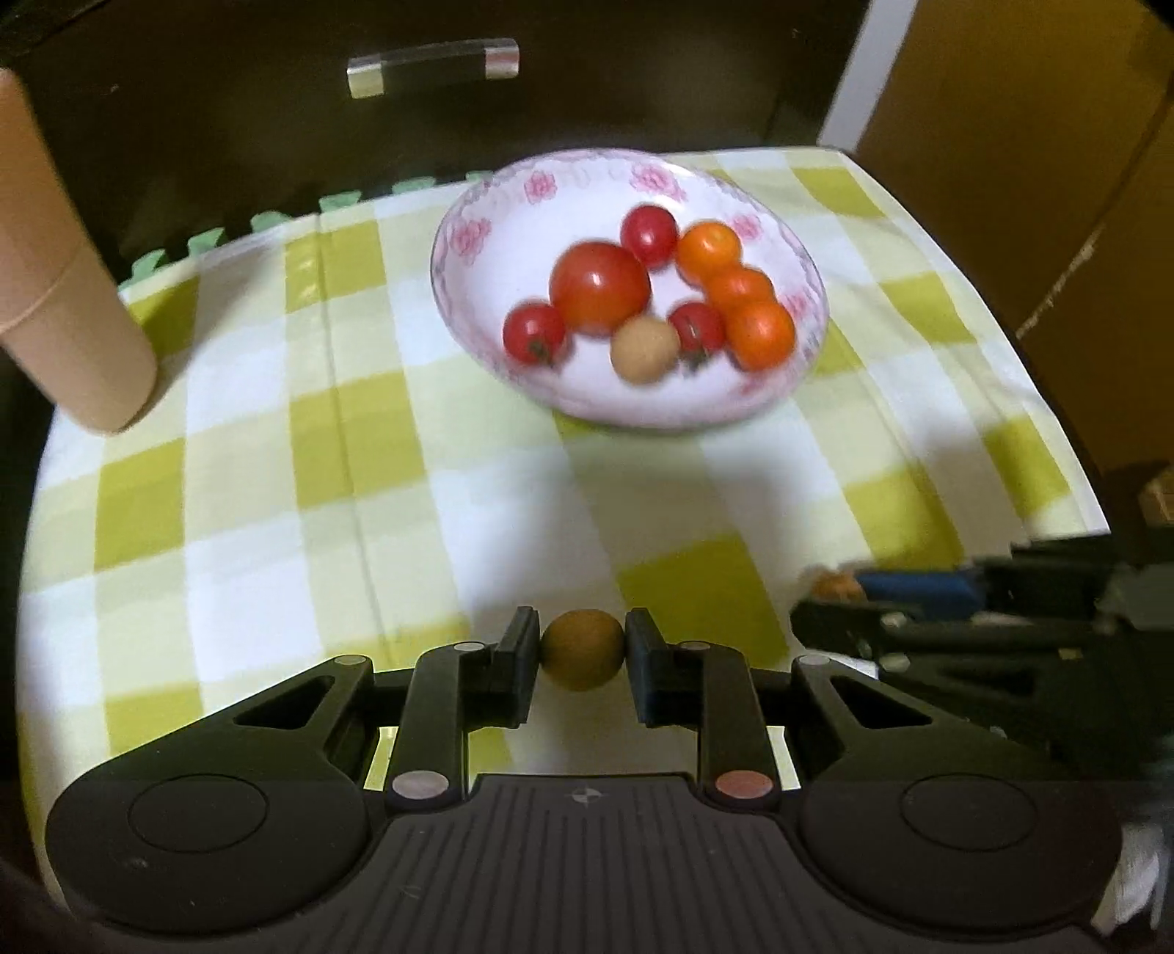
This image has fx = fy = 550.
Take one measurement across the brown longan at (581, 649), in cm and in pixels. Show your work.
Real size ≈ 2.3 cm
Edges: (580, 610), (584, 691)
Apparent size = √((584 - 580)² + (691 - 610)²) = 81 px
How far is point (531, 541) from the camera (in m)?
0.21
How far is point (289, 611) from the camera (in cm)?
18.4
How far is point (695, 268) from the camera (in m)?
0.25
